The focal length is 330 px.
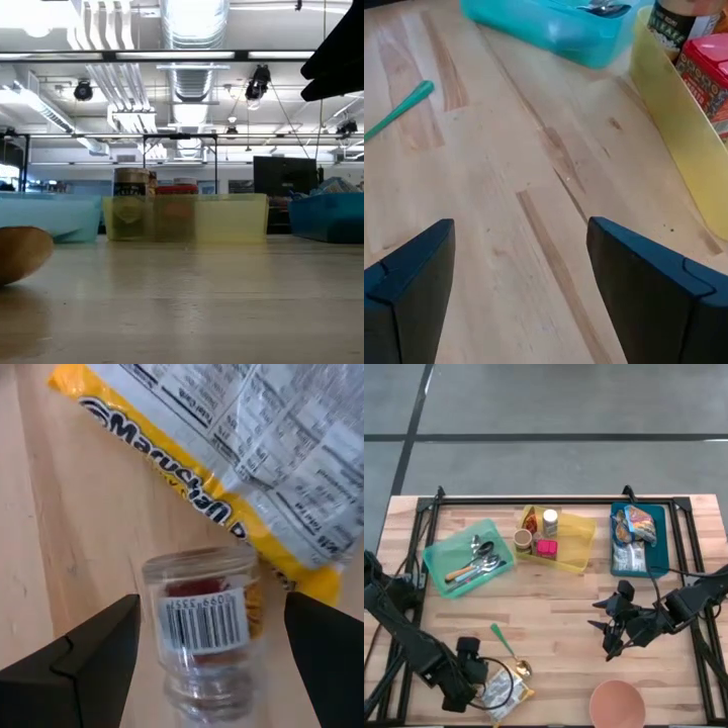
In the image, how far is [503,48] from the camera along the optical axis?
16.96 inches

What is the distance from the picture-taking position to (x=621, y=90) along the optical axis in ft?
1.278

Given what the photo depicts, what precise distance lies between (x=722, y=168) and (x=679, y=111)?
0.070 meters

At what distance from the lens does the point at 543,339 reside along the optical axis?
229 mm

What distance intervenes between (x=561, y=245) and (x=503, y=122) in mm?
149

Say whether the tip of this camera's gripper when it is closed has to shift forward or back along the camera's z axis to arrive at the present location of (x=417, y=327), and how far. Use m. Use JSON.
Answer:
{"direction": "back", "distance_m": 0.043}

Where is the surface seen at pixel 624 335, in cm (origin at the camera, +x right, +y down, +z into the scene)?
(2.2, 4.3, 9.7)

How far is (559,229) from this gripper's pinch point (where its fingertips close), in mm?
173

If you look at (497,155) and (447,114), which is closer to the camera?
(497,155)

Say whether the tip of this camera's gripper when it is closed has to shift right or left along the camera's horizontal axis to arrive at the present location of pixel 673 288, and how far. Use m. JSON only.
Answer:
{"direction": "right", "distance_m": 0.031}

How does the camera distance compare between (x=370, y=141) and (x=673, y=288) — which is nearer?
(x=673, y=288)

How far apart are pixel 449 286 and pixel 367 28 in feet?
1.622

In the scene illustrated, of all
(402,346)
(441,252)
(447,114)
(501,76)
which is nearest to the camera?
(402,346)

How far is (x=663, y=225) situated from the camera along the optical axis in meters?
0.289

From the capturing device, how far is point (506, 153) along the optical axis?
0.325m

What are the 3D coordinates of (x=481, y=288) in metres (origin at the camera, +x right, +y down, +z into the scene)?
(-0.049, 0.080, 0.246)

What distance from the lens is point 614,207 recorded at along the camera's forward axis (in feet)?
0.972

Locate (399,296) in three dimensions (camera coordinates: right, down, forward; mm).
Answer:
(-27, 21, 57)

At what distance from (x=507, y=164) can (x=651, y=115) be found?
16.4 cm

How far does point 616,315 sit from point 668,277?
33 millimetres

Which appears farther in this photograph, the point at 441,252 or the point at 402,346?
the point at 441,252

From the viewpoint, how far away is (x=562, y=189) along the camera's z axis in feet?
0.999

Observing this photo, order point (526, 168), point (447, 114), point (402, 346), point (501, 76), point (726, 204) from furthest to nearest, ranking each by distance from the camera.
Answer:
point (501, 76), point (447, 114), point (526, 168), point (726, 204), point (402, 346)

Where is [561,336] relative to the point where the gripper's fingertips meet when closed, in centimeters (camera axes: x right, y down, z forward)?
(1.5, 8.8, 12.2)

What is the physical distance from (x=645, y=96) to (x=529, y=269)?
0.230 m

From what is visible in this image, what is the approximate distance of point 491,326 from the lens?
9.07 inches

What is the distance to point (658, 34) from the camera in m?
0.344
